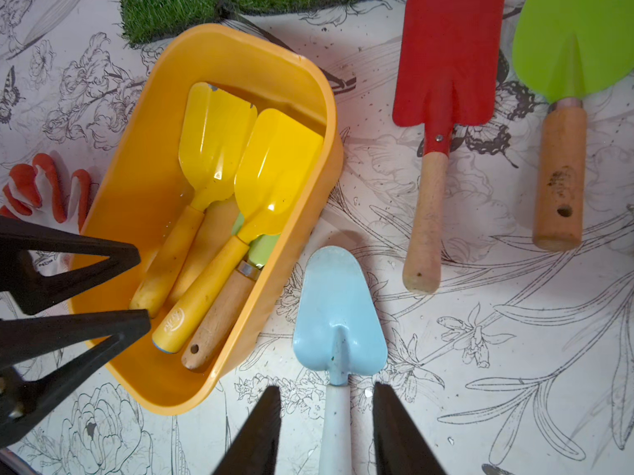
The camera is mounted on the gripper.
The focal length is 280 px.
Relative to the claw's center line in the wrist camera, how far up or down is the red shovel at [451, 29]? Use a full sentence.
In the tool frame, the red shovel at [451, 29]'s up/down displacement from the approach line is 0.126 m up.
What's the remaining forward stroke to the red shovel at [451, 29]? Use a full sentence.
The remaining forward travel before the fingers are even with the red shovel at [451, 29] is 0.177 m.
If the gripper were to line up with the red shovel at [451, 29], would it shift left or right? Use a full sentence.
Horizontally, the red shovel at [451, 29] is offset from the gripper to the right.
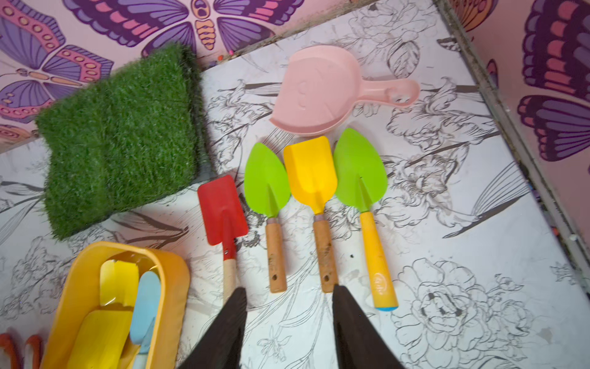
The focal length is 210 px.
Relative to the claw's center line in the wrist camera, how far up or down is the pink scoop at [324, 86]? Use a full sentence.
In the tool frame, the pink scoop at [324, 86]'s up/down displacement from the approach line is 0.066 m up.
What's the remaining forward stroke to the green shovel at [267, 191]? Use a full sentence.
The remaining forward travel before the fingers are even with the green shovel at [267, 191] is 0.210 m.
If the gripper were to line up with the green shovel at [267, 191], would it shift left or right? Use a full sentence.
Horizontally, the green shovel at [267, 191] is offset from the gripper to the left.
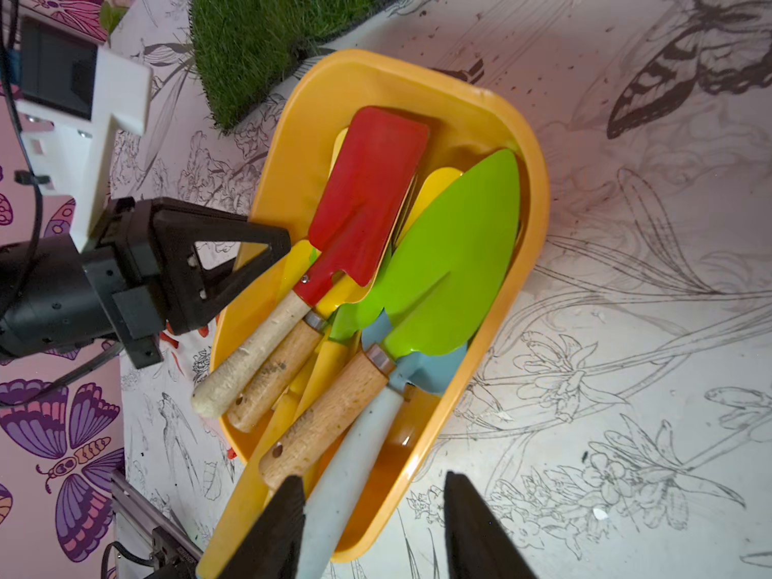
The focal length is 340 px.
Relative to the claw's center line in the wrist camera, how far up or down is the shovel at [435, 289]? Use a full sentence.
In the tool frame, the shovel at [435, 289]'s up/down displacement from the approach line is 0.017 m up.
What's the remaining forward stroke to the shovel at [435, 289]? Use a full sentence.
The remaining forward travel before the fingers are even with the shovel at [435, 289] is 0.091 m.
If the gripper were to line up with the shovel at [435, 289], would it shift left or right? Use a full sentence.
Horizontally, the shovel at [435, 289] is offset from the gripper to the right.
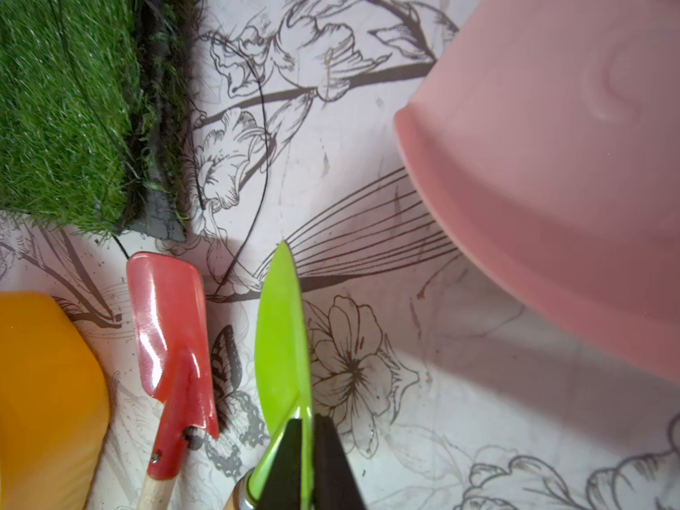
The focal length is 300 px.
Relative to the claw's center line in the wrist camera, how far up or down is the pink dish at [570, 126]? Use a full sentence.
In the tool frame, the pink dish at [570, 126]'s up/down displacement from the approach line is 0.082 m up.
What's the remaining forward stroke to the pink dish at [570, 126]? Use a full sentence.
The remaining forward travel before the fingers are even with the pink dish at [570, 126] is 0.030 m.
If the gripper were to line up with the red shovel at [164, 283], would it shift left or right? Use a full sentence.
Horizontally, the red shovel at [164, 283] is offset from the gripper to the left.
